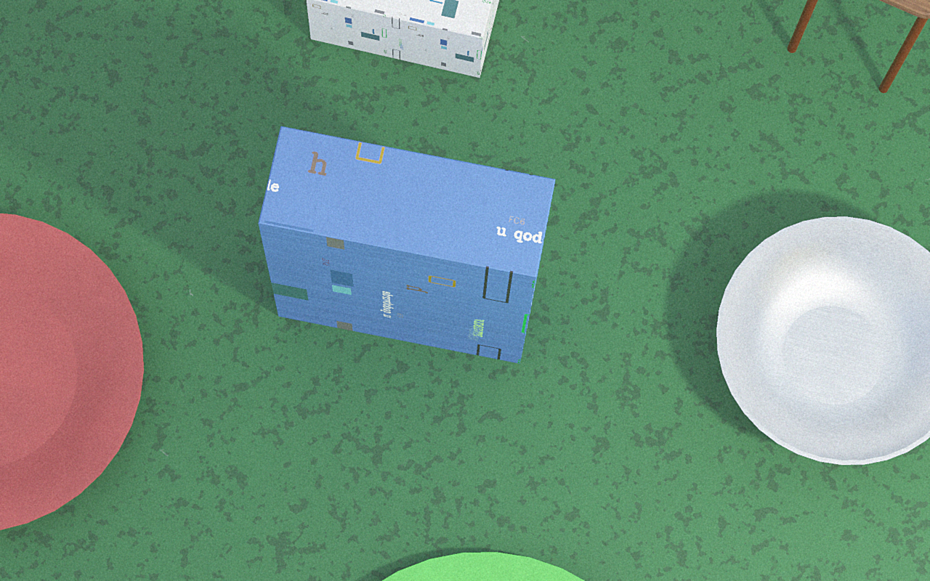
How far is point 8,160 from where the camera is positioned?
64.80 inches

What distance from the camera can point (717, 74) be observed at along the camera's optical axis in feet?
5.495

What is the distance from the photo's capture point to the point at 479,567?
5.123ft

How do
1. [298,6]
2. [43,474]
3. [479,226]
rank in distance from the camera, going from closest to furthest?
[479,226]
[43,474]
[298,6]

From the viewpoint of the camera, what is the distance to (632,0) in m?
1.689

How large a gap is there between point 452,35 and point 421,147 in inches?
3.64

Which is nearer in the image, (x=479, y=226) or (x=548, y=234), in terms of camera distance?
(x=479, y=226)

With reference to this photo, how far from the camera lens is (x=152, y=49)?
1.671m

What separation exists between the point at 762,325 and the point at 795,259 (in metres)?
0.052

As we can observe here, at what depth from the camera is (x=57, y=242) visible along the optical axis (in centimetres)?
160.9

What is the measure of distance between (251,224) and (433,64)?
17.5 centimetres

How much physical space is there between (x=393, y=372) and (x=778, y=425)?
267 mm

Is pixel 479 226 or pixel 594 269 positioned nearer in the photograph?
pixel 479 226

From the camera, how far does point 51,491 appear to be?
156.4 centimetres

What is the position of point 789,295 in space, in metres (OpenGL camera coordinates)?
(0.227, -0.003, -1.623)

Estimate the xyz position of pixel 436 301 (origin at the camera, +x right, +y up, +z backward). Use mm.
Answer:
(-19, -7, -1500)

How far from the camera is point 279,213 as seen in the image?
55.43 inches
